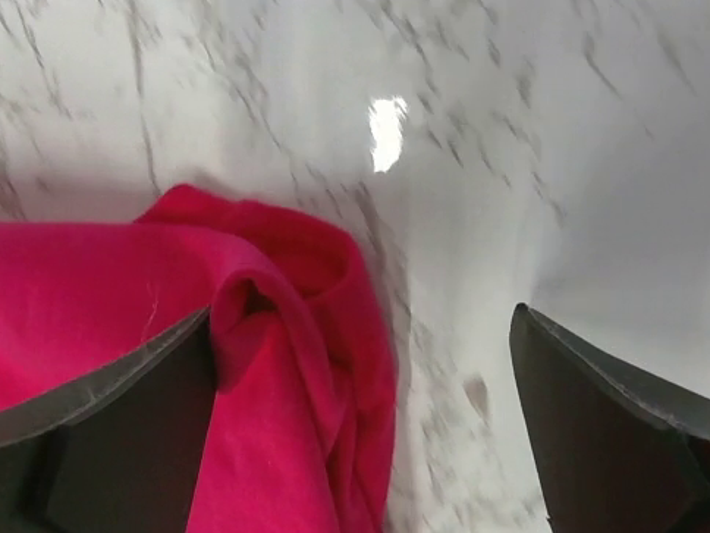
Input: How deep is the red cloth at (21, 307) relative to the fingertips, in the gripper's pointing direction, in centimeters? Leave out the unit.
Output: 1.3
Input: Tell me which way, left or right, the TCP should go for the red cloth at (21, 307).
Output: left
